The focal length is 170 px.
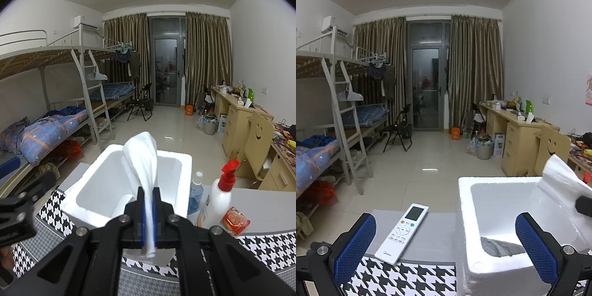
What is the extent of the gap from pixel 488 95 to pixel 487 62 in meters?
0.784

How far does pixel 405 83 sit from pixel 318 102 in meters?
1.893

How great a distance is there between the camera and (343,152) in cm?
164.8

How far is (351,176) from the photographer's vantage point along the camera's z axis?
6.433 ft

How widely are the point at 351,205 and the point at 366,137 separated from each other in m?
1.693

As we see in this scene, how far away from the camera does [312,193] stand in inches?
49.49

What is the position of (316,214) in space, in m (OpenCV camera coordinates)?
(-1.310, 0.639, 1.257)

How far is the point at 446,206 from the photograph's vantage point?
1.544 metres

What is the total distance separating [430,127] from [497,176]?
90.75 inches

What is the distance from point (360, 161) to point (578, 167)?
203.9 cm

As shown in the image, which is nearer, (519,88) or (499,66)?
(519,88)

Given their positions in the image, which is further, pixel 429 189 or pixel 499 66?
pixel 499 66

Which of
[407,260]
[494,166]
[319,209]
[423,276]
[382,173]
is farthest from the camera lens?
[494,166]

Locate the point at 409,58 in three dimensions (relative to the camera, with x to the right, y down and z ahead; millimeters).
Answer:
(-773, -2012, 3370)

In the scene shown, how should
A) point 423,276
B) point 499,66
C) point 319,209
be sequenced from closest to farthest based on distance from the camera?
point 423,276, point 319,209, point 499,66

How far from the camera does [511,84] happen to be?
9.918 feet

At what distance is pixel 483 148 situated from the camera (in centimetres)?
248.8

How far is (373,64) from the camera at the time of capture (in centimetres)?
236.7

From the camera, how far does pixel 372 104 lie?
3.520 meters

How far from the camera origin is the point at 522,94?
2.644 meters

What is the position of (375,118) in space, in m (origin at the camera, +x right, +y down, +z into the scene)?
(-1.250, -0.559, 2.903)

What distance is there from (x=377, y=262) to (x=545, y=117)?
2.394m

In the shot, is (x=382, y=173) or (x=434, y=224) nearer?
(x=434, y=224)
